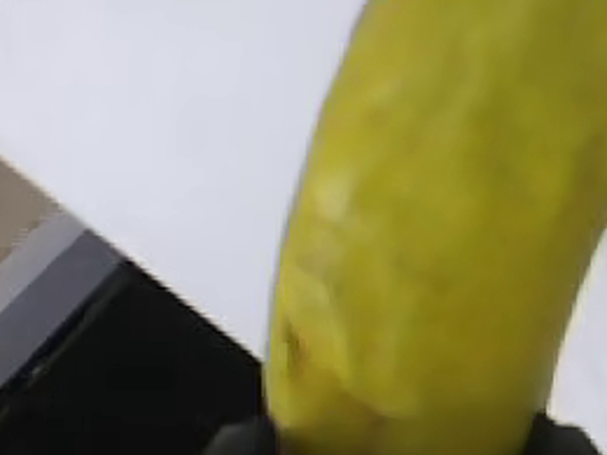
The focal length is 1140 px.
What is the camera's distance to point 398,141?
97 millimetres

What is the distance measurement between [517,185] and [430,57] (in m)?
0.013

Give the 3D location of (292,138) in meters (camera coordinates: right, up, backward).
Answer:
(-0.002, 0.017, -0.220)

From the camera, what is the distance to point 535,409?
0.343ft

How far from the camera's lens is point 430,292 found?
9.7 centimetres

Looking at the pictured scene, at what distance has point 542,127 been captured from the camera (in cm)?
9.6

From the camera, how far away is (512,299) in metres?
0.098

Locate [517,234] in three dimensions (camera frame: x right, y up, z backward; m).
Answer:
(0.018, -0.001, -0.097)

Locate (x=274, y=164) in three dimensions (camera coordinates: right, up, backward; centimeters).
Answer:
(-0.6, 1.2, -22.4)

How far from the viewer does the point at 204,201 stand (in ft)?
0.769

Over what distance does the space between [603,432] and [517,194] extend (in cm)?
12.6

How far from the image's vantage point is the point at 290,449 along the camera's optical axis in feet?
0.345

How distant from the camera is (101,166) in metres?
0.244

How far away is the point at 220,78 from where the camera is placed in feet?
0.734
